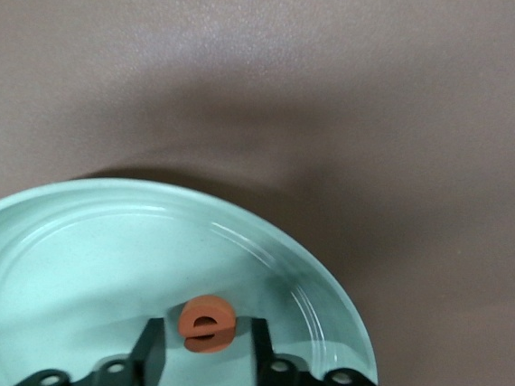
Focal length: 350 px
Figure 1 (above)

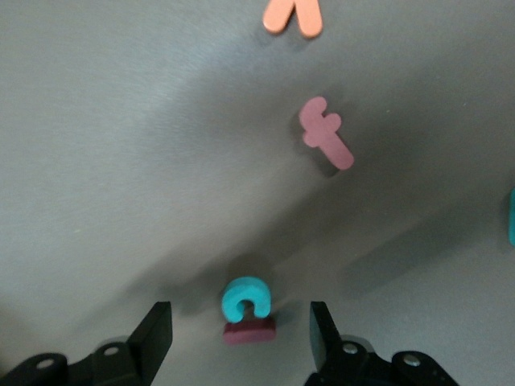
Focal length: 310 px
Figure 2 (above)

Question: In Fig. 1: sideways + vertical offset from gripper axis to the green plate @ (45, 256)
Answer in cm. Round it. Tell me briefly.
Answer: Jog 7 centimetres to the left and 4 centimetres up.

